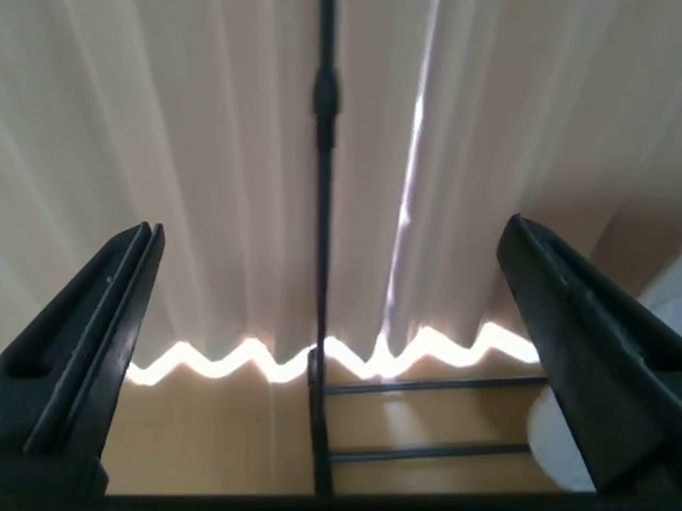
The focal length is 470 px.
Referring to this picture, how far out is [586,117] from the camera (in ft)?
2.46

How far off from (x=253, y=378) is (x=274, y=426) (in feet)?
0.46

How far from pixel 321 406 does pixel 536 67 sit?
32.65 inches

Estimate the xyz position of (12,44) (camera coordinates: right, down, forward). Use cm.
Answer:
(-43.4, -27.9, 56.2)

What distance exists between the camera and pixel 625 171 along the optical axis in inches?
32.87

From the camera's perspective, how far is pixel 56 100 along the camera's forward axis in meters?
0.62

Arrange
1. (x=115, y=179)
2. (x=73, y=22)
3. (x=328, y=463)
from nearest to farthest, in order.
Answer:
(x=73, y=22), (x=115, y=179), (x=328, y=463)

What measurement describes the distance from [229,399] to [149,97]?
76.1 cm

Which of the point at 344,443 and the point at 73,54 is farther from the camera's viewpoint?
the point at 344,443

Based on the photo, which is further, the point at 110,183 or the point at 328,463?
the point at 328,463

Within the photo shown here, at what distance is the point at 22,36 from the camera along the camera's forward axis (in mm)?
554

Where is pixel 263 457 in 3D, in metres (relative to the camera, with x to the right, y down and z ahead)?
(-0.180, 0.465, 1.040)

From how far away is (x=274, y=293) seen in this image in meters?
1.00

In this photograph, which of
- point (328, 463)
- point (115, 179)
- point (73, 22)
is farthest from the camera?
point (328, 463)

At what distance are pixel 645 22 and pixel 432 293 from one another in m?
0.60

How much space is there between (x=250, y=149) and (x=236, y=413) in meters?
0.68

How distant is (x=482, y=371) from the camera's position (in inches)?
48.09

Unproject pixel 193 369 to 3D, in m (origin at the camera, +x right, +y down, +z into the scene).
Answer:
(-0.385, 0.298, 1.166)

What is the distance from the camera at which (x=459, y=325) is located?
3.745 ft

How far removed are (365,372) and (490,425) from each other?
1.046ft

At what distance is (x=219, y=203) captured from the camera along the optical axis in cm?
81.2

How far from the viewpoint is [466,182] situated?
0.83 metres

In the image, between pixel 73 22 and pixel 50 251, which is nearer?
pixel 73 22
